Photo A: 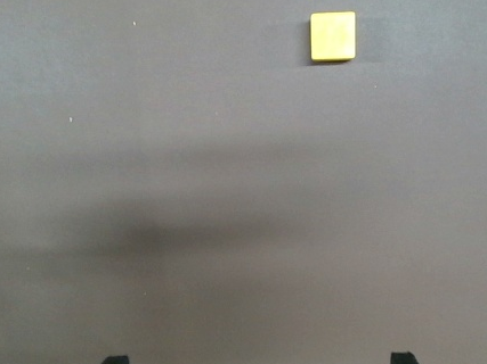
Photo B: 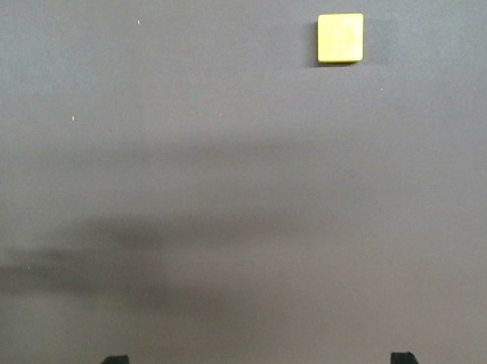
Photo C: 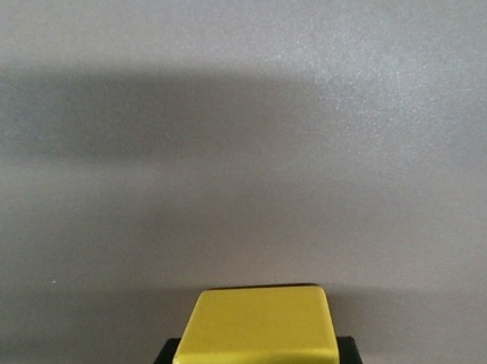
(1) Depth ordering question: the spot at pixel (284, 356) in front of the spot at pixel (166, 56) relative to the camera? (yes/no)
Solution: yes
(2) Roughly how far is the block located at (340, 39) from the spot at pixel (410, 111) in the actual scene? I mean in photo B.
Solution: I'd say 5.2 in.
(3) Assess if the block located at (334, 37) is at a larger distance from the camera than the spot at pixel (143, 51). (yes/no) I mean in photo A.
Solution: no
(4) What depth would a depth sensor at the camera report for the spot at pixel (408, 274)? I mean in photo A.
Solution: Estimated at 23.1 in.
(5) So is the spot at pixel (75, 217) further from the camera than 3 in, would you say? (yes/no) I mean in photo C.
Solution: yes
